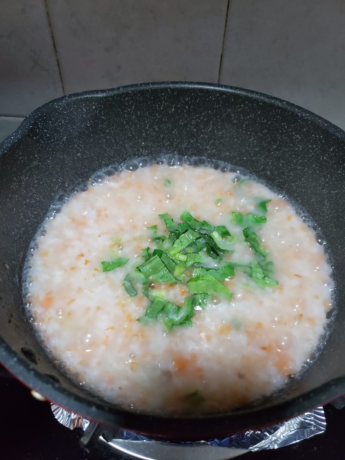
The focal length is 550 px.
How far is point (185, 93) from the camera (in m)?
0.353
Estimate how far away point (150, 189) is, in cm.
38.0
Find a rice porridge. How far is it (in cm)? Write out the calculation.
Pixel: (178, 289)
Edge pixels: (26, 277), (330, 298)
Apparent span = √((330 − 26)² + (298 − 277)²) = 305 px
Real span ≈ 18.0 cm
Depth = focal length × real span ÷ apparent span = 550 × 18.0 ÷ 305 = 32.5 cm
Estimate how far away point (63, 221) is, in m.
0.362
